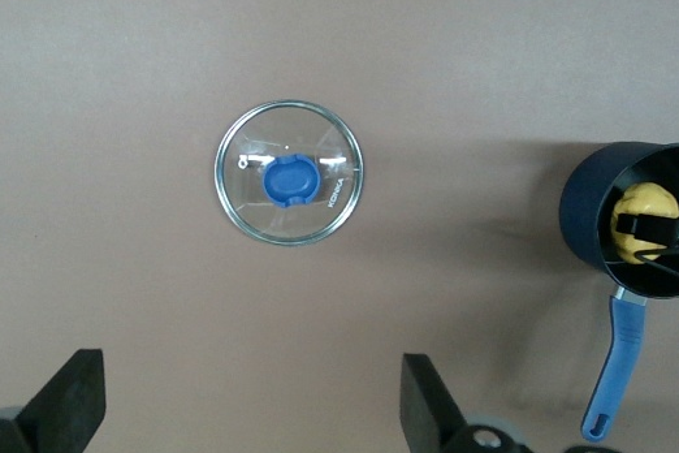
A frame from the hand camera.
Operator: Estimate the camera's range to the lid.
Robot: 55.0 cm
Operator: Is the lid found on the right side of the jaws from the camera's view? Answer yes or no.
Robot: yes
